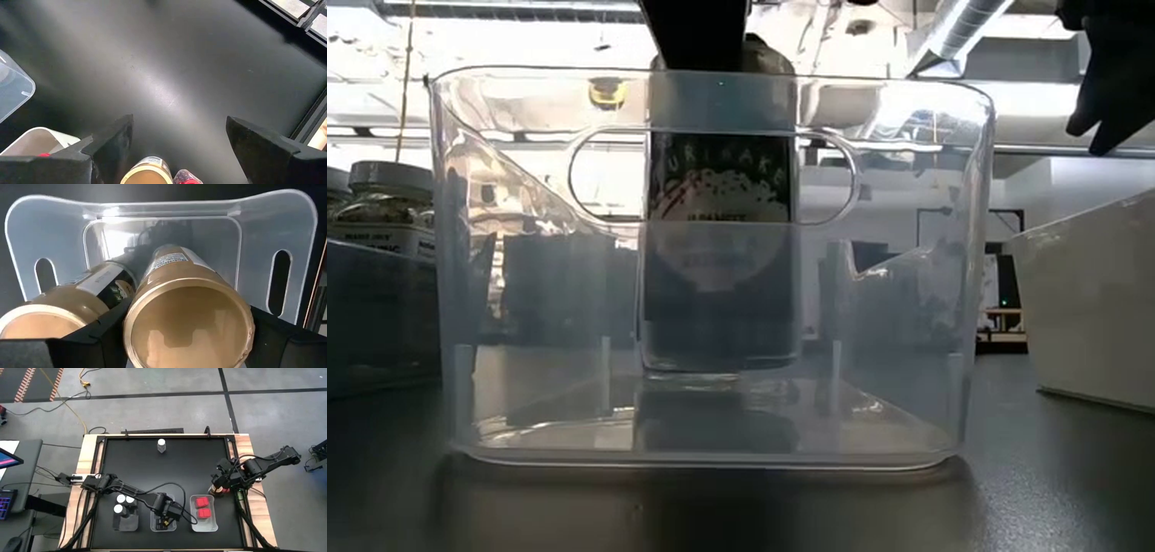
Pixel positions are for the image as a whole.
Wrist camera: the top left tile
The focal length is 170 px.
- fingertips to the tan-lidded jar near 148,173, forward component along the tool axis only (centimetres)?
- ~3.3 cm
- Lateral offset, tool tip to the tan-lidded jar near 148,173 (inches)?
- 1.2 in to the left
